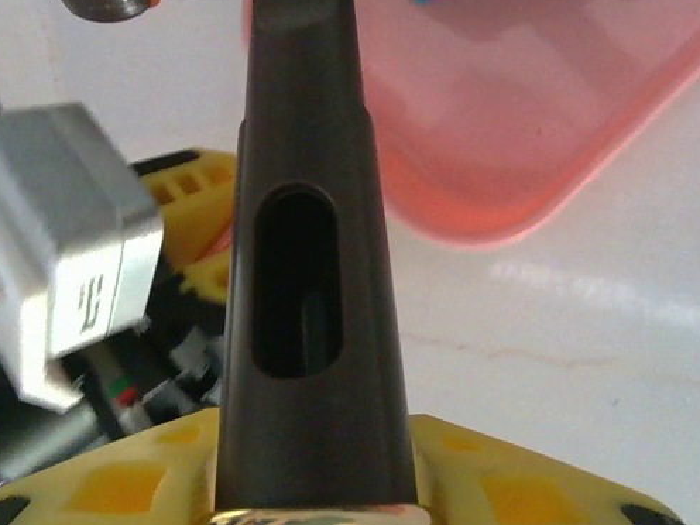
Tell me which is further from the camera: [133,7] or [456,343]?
[456,343]

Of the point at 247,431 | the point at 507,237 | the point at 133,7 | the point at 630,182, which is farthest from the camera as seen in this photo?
the point at 507,237

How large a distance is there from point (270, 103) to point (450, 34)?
0.129 metres

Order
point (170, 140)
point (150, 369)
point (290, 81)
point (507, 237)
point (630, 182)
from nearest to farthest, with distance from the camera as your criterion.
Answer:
1. point (290, 81)
2. point (150, 369)
3. point (630, 182)
4. point (507, 237)
5. point (170, 140)

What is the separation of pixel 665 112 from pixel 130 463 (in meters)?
0.166

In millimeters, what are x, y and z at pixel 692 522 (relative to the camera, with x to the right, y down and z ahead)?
(115, 88, 197)

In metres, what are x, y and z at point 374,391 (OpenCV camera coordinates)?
(0.003, 0.016, 0.069)

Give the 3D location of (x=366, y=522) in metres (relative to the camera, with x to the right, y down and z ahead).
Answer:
(0.002, 0.028, 0.061)

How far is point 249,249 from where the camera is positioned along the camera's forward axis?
7.9 cm

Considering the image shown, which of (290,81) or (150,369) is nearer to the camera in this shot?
(290,81)

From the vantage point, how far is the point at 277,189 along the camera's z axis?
8.2 cm

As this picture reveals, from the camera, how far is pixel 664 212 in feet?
0.564

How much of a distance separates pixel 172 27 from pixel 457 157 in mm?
184

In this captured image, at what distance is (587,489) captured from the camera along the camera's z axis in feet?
0.234

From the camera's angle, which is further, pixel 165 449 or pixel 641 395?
pixel 641 395

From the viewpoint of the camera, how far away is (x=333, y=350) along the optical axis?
7.4 cm

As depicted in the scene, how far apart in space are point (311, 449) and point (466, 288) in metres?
0.169

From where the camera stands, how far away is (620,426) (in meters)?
0.202

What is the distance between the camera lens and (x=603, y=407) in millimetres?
204

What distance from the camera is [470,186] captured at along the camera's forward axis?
0.210 metres

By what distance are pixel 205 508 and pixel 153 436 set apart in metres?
0.016

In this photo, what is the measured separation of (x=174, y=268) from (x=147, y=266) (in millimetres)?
61

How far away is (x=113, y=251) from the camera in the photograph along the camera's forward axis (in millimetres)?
104
